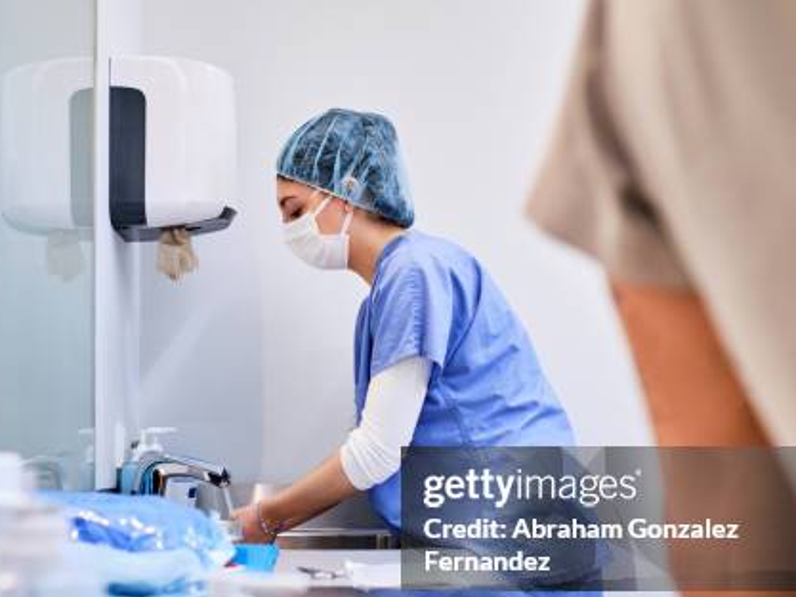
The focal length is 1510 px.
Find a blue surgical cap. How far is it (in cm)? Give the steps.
Position in the image: (352, 163)
Opposite edges: (294, 132), (413, 201)
Size in pixels = √((413 − 294)² + (201 − 132)²) = 138 px
True size ≈ 22.4 cm
Depth = focal length × true size ÷ size in pixels = 1510 × 22.4 ÷ 138 = 245.1 cm
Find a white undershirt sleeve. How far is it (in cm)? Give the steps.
Position in the image: (386, 422)
Opposite edges: (356, 487), (417, 357)
Size in pixels = √((417 − 356)² + (487 − 357)²) = 144 px
True size ≈ 21.9 cm
Depth = focal length × true size ÷ size in pixels = 1510 × 21.9 ÷ 144 = 229.6 cm
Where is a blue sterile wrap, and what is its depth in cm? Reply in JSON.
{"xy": [144, 557], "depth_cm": 161.1}
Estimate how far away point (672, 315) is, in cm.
127.9
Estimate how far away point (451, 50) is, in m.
2.820
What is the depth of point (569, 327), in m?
2.833
